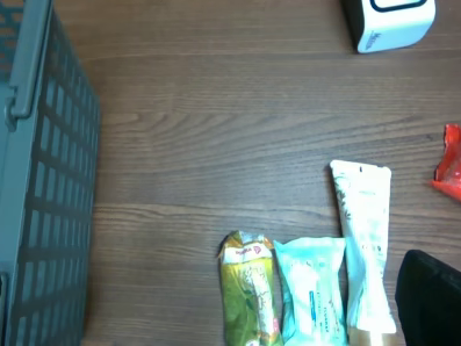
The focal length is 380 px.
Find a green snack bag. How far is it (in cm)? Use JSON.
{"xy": [245, 254], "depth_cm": 42.0}
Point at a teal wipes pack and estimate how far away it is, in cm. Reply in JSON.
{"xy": [310, 257], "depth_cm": 42.8}
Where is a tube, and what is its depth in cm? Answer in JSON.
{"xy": [361, 179], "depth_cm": 45.3}
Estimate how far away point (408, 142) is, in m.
0.48
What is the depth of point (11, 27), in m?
0.40
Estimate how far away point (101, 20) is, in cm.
56.6
